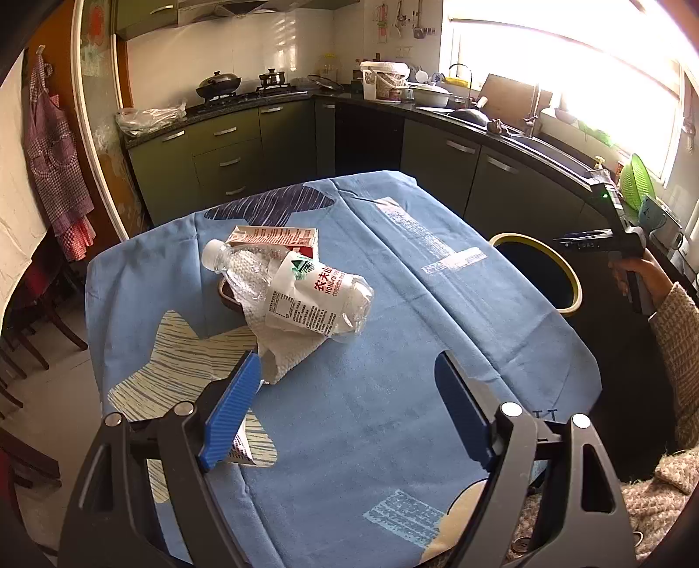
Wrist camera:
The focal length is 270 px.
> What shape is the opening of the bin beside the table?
round
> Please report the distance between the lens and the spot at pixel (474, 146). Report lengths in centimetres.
77.9
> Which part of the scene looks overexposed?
the window
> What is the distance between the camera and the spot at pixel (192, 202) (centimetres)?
152.1
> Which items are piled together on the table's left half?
a plastic bottle, a white paper towel and a box
